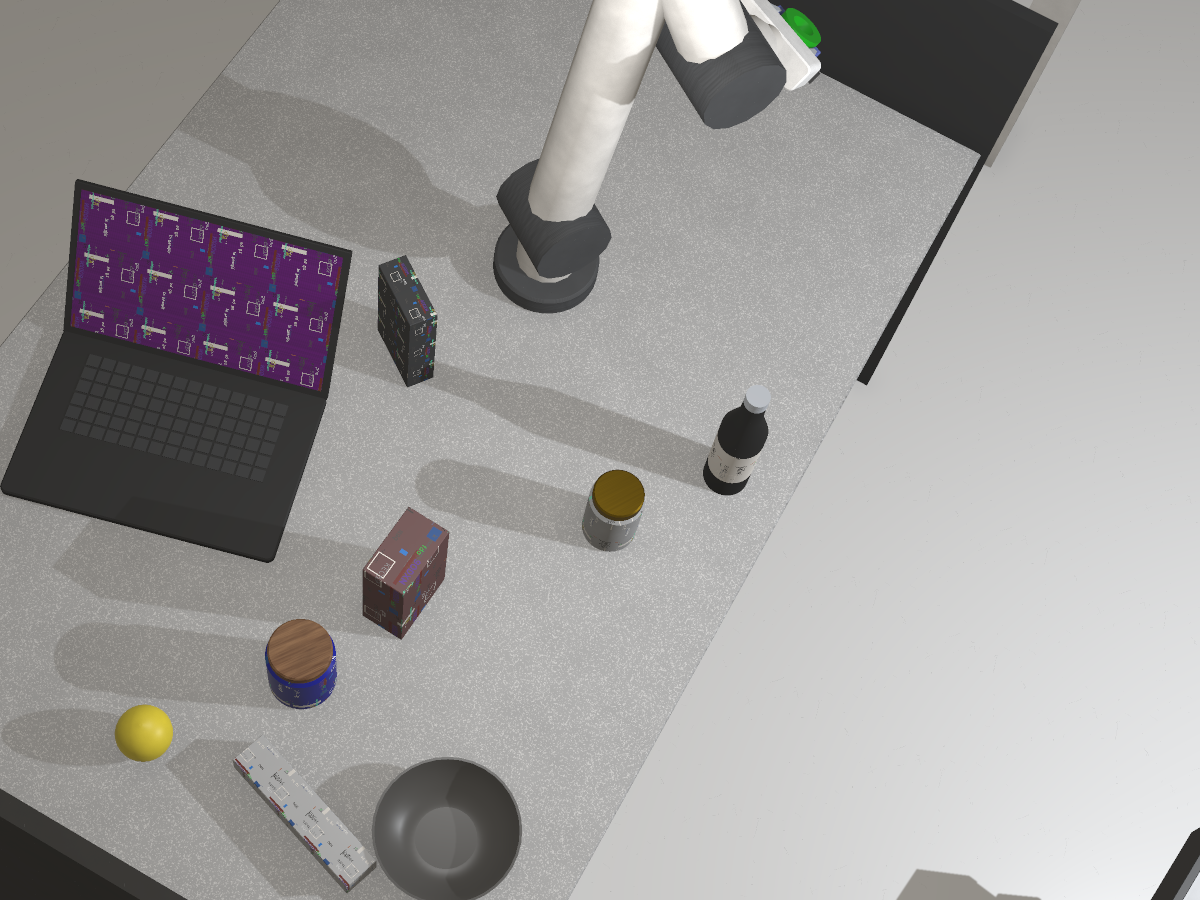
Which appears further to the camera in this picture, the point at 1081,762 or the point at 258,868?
the point at 1081,762

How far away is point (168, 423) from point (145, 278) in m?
0.18

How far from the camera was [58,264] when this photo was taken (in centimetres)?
333.0

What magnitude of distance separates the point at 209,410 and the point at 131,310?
16.1 cm

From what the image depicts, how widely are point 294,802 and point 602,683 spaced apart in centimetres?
40.2

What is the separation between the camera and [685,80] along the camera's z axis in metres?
2.14

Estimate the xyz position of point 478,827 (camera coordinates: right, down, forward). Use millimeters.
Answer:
(-144, 446, 2256)

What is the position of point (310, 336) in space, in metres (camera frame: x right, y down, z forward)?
(-0.366, -0.143, 2.413)

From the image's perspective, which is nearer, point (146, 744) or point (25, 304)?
point (146, 744)

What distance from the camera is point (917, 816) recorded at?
3.09 metres

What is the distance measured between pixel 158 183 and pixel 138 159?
904mm

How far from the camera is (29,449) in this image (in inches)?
93.87

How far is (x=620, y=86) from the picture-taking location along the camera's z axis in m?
2.18

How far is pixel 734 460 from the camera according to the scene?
238.0 centimetres

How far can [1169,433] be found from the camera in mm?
3436

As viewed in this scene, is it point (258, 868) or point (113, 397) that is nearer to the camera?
point (258, 868)

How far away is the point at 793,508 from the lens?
10.796ft
